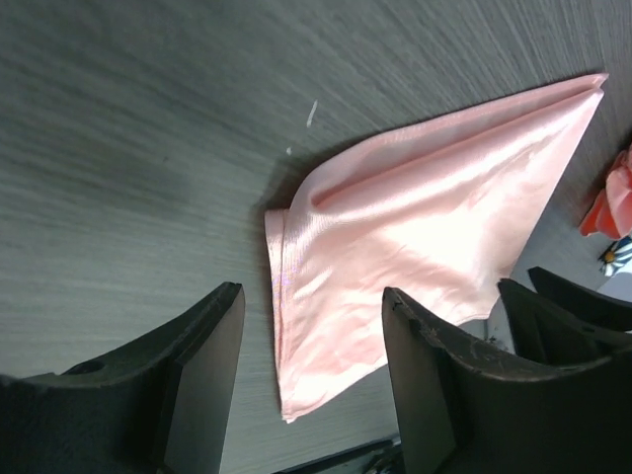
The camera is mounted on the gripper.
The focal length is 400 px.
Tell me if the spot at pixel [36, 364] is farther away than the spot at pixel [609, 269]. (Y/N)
N
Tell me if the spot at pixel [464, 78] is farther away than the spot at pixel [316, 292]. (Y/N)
N
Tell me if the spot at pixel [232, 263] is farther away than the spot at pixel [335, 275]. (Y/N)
N
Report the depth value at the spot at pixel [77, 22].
Close to 105 mm.
